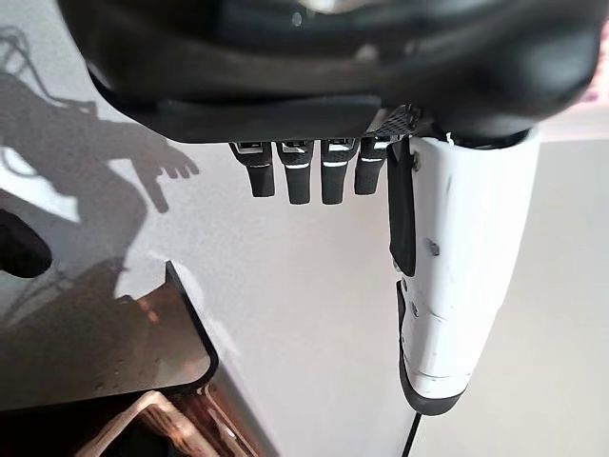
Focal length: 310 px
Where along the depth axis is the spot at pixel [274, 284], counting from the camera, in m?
~0.770 m.
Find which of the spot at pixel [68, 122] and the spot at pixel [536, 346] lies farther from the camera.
The spot at pixel [536, 346].
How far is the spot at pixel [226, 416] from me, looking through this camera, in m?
~0.332 m.
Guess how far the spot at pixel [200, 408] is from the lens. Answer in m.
~0.317 m.
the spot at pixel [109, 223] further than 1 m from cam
Nope.
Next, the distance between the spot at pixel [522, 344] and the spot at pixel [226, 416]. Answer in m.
~1.131 m.
